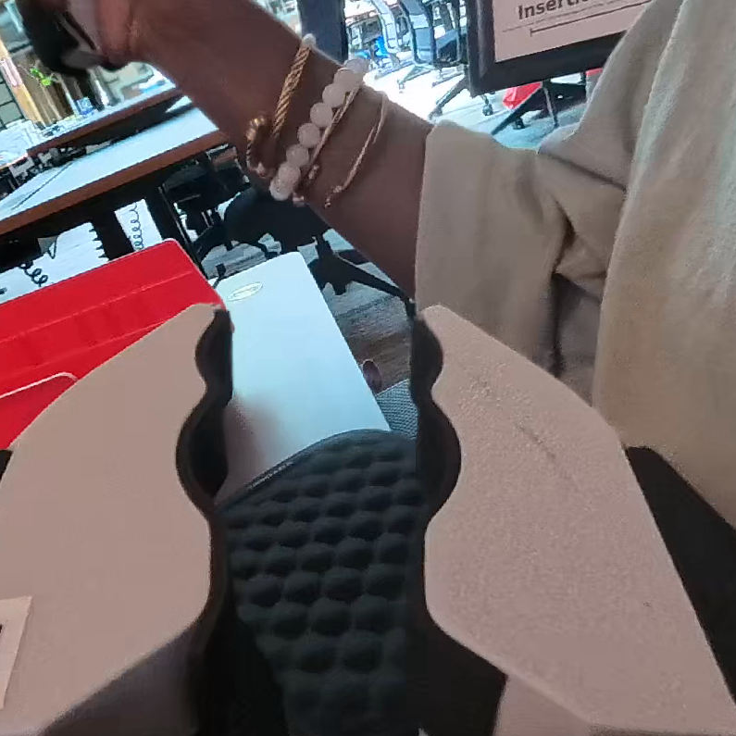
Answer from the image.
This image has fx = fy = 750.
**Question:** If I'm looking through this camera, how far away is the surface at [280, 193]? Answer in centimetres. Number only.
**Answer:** 35.3

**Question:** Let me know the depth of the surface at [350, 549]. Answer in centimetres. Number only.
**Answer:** 28.6

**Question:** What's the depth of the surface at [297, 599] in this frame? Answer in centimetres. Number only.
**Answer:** 27.1

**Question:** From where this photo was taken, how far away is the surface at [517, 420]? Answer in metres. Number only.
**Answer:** 0.109

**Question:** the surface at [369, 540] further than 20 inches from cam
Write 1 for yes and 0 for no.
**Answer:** 0

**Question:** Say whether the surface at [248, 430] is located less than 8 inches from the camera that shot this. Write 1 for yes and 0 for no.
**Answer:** 0

